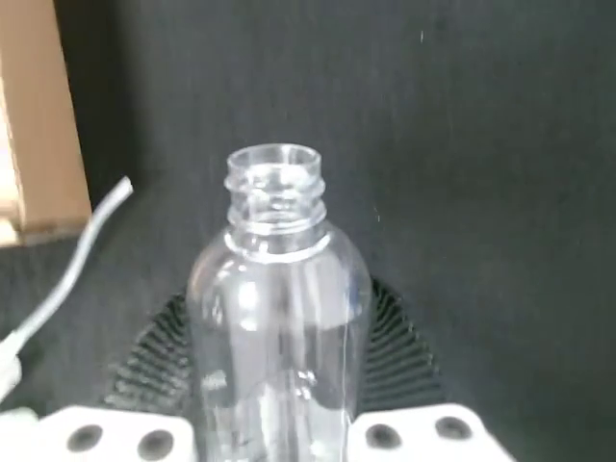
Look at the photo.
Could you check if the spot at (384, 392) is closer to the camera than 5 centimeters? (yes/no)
no
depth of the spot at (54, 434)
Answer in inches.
2.9 inches
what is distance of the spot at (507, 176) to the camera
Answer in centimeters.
19.2 centimeters
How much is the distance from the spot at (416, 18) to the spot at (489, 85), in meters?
0.042 meters
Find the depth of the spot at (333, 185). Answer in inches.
7.6 inches
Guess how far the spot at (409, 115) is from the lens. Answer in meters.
0.190 meters
